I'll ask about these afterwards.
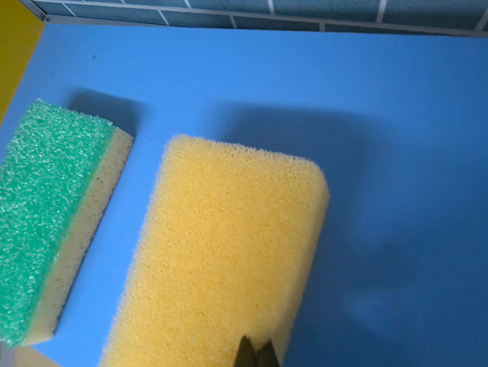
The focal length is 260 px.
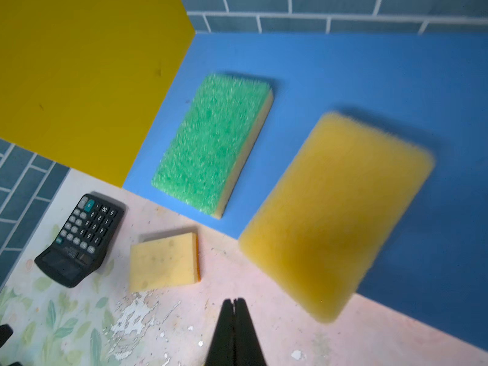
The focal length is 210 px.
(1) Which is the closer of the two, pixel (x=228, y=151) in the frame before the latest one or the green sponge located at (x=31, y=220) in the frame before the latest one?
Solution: pixel (x=228, y=151) in the frame before the latest one
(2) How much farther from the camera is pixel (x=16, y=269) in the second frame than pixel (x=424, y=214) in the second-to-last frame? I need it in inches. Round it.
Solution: 12
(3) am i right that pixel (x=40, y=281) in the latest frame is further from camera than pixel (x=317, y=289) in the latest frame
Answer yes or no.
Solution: yes
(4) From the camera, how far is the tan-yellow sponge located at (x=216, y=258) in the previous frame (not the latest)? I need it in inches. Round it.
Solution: 4
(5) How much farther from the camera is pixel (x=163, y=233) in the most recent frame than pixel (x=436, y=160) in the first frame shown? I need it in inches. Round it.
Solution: 9
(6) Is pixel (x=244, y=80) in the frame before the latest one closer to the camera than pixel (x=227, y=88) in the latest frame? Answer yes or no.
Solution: yes
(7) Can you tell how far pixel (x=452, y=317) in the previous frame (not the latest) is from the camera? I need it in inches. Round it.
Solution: 4
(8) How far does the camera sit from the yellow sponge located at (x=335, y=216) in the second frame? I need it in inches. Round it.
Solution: 5
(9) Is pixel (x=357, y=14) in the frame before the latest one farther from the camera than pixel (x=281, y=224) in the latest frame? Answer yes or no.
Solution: yes
